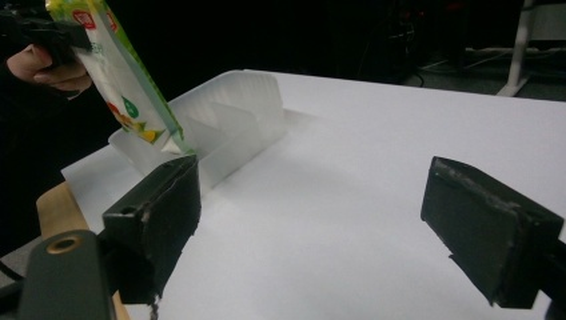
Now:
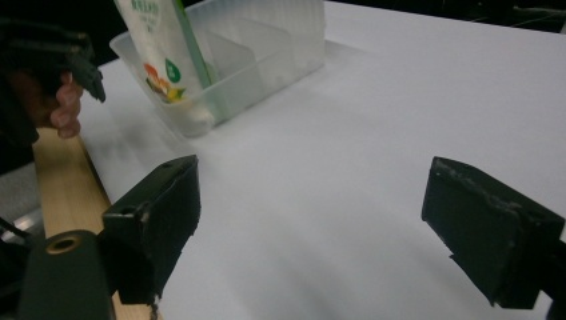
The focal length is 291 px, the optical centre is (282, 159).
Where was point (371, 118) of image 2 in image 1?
[325, 174]
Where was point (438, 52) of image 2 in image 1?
[377, 111]
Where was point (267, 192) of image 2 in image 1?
[243, 248]
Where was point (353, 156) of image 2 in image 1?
[310, 209]
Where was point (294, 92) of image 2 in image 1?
[263, 159]
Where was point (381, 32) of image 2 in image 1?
[333, 98]
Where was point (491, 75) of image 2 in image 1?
[417, 127]
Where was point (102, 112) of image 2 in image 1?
[104, 194]
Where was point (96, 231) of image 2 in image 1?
hidden
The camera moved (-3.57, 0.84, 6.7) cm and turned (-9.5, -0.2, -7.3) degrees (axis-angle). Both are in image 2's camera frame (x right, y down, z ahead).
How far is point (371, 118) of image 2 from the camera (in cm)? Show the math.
Same point in image 1: (325, 174)
Lens distortion: small
Corrected for the turn = (325, 174) rotated by (9.5, 0.2, 7.3) degrees = (327, 131)
Disparity in x = 327 - 371 = -44 px
Pixels from centre = 327 - 282 = 45 px
Depth = (focal length × move right - pixels from centre × move ahead) / disparity = (291 × (-3.57) - 45 × 6.7) / (-44) = (-1038.87 - 301.5) / (-44) = -1340.37 / (-44) = 30.5 cm
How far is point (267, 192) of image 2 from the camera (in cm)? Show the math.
Same point in image 1: (243, 248)
Lens distortion: small
Corrected for the turn = (243, 248) rotated by (9.5, 0.2, 7.3) degrees = (238, 192)
Disparity in x = 238 - 267 = -29 px
Pixels from centre = 238 - 282 = -44 px
Depth = (focal length × move right - pixels from centre × move ahead) / disparity = (291 × (-3.57) - (-44) × 6.7) / (-29) = (-1038.87 - (-294.8)) / (-29) = -744.07 / (-29) = 25.7 cm
